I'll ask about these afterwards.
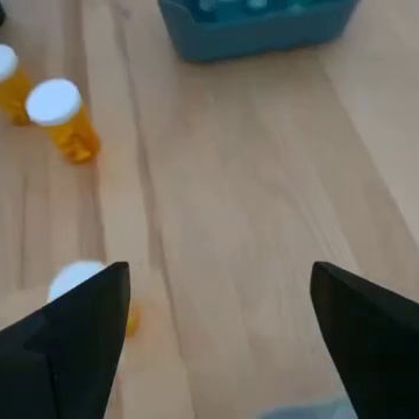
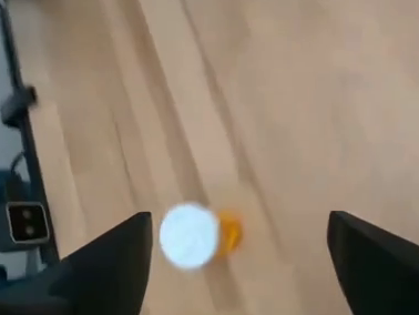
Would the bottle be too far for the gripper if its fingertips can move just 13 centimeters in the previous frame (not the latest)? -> Yes.
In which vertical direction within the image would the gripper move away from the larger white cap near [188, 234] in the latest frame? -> Up.
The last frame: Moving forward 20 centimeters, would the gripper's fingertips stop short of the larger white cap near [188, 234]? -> No.
